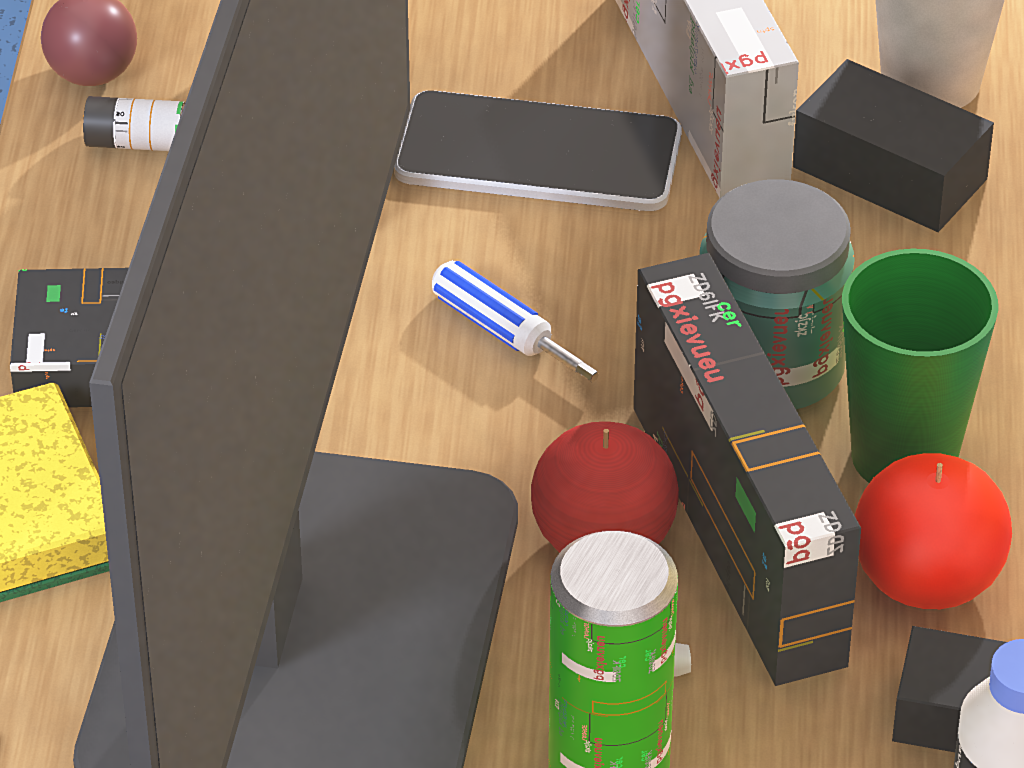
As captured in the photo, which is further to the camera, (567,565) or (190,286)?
(567,565)

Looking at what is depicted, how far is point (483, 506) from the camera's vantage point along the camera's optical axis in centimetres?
180.9

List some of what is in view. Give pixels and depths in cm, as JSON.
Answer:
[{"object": "battery", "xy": [130, 123], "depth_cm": 198.4}, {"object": "phone", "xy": [539, 150], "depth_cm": 198.9}]

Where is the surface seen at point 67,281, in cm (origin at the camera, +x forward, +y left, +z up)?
(188.7, 21.6, 5.0)

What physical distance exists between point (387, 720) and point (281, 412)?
0.579ft

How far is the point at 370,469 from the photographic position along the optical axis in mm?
1826

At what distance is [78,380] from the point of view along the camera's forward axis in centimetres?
185.5

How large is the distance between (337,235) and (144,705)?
0.353m

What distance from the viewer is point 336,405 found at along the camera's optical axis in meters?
1.870

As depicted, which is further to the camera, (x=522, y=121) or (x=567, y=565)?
(x=522, y=121)

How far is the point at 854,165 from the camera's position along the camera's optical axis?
1.964m

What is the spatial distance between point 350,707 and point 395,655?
36 mm

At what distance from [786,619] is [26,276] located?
0.428 meters

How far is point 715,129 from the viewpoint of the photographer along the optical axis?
1955mm

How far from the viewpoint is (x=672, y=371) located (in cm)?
178.6

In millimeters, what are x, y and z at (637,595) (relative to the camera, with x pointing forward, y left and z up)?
(1603, -52, -87)

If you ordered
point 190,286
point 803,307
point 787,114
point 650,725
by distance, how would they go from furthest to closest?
point 787,114, point 803,307, point 650,725, point 190,286

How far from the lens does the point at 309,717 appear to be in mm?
1718
